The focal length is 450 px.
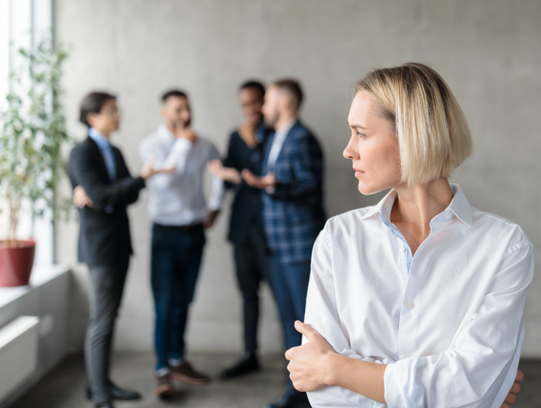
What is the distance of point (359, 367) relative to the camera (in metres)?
1.03

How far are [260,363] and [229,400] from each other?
2.06ft

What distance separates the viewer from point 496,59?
337 cm

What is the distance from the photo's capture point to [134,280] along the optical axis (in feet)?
12.0

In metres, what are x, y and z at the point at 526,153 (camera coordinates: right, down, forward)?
(1.93, -0.38, 3.44)

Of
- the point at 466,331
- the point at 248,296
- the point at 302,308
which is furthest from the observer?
the point at 248,296

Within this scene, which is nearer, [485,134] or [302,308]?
[302,308]

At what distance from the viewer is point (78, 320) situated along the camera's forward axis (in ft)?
12.0

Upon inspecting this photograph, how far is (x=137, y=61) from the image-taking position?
350 cm

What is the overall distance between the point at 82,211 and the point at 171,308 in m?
0.90

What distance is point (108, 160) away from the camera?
278cm

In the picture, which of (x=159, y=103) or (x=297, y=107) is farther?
(x=159, y=103)

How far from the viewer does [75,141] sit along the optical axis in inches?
126

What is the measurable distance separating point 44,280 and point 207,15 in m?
2.28

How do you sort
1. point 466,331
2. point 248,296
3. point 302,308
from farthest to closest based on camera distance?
1. point 248,296
2. point 302,308
3. point 466,331

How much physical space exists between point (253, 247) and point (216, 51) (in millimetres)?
1524

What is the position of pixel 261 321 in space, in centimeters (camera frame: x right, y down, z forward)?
(-7, 94, 365)

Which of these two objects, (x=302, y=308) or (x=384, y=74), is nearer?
(x=384, y=74)

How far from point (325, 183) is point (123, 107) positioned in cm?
169

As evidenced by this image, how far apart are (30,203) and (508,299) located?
3216 millimetres

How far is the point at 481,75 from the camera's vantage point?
11.1 ft

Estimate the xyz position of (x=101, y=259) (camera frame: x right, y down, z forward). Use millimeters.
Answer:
(-981, 322, 2645)

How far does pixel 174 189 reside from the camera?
10.1 ft
